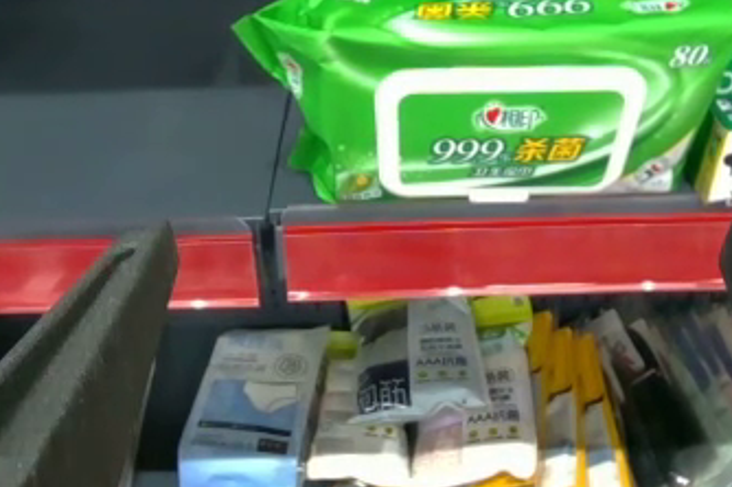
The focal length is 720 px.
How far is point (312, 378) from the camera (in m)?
0.753
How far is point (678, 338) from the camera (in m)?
0.849
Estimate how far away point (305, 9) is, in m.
0.333
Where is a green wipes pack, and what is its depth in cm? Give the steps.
Position in the image: (496, 84)
Edges: (296, 100), (724, 67)
Size in pixels = sqrt((724 - 296)^2 + (100 - 67)^2) = 429 px
Physical size: about 20.0 cm
Depth = focal length * physical size / size in pixels = 720 * 20.0 / 429 = 33.6 cm
